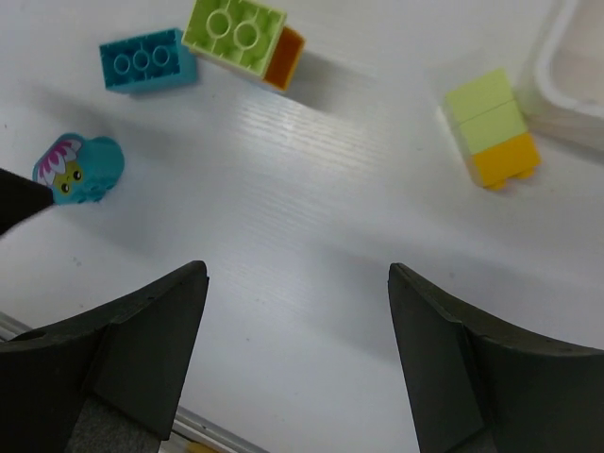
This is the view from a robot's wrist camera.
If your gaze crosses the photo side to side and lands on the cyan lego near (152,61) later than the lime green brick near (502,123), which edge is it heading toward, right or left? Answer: Left
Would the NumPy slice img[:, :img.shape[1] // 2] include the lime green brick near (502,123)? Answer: No
